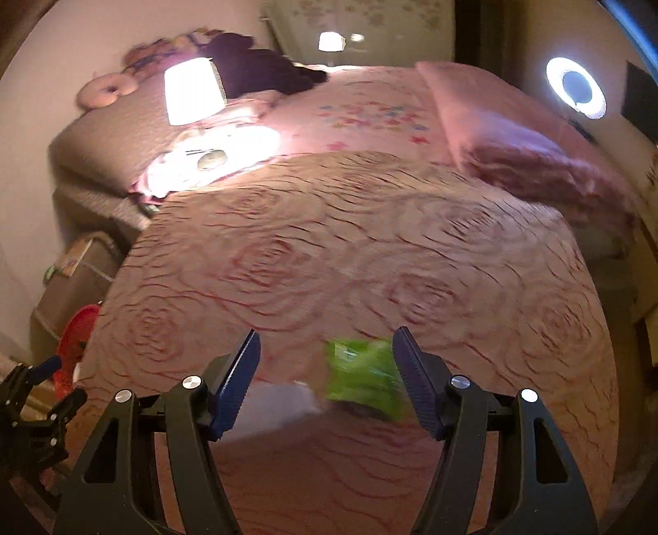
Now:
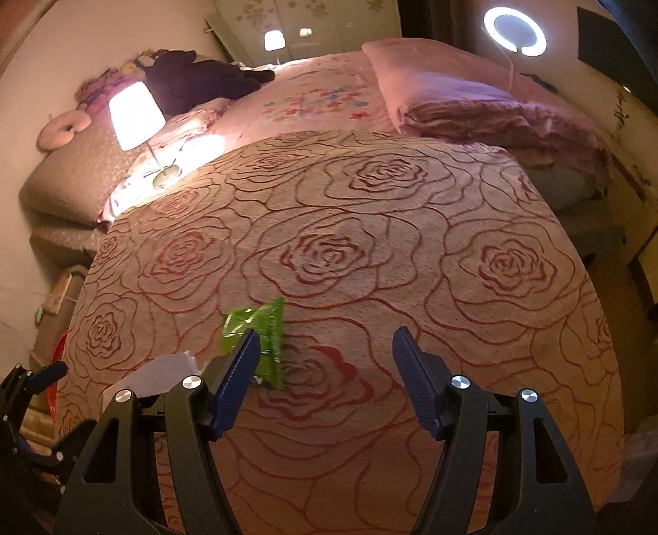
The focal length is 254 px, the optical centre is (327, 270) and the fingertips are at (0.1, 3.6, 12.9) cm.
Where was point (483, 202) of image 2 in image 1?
[546, 267]
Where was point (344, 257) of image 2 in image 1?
[444, 302]
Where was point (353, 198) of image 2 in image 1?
[447, 243]
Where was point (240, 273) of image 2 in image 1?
[342, 300]
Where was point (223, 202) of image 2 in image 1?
[312, 215]
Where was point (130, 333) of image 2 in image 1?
[195, 339]
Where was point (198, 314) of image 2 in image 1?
[293, 336]
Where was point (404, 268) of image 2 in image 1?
[491, 320]
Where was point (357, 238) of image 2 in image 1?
[454, 285]
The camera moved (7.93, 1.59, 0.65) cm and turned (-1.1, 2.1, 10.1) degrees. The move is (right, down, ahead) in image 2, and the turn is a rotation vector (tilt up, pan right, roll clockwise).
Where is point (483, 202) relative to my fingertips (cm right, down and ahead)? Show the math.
Same point in image 1: (546, 267)
Lens distortion: too large to triangulate
Depth: about 20.0 cm
Right of the camera: about 14.8 cm
Down from the camera: about -6.4 cm
Offset = (right, down, depth) - fingertips = (14.8, -6.4, 20.0) - (0.1, 3.6, 12.9) = (14.7, -10.0, 7.1) cm
Between the fingers? no
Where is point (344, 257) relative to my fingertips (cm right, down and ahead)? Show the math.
Same point in image 1: (444, 302)
Lens distortion: too large to triangulate
Depth: about 19.0 cm
Right of the camera = (x - centre x) * depth / focal length = (344 - 327) * 19.0 / 254 = 1.3 cm
Down from the camera = (y - centre y) * depth / focal length = (257 - 270) * 19.0 / 254 = -1.0 cm
Offset = (right, down, depth) - fingertips = (1.3, -1.0, 19.0) - (0.1, 3.6, 12.9) = (1.2, -4.6, 6.1) cm
Between the fingers? no
